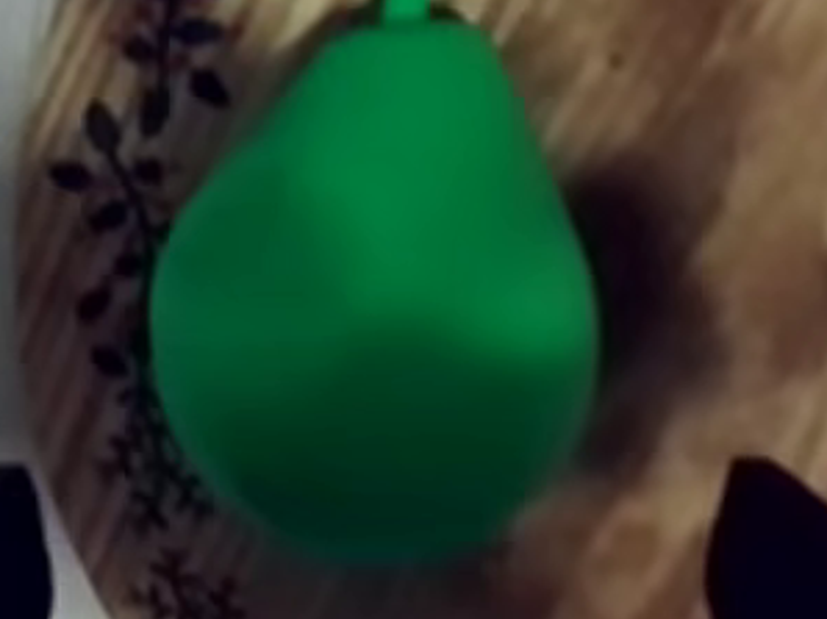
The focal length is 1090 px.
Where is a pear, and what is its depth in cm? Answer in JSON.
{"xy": [376, 312], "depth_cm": 13.2}
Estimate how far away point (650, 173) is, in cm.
18.0
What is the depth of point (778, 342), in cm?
18.6
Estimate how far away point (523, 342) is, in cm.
13.8
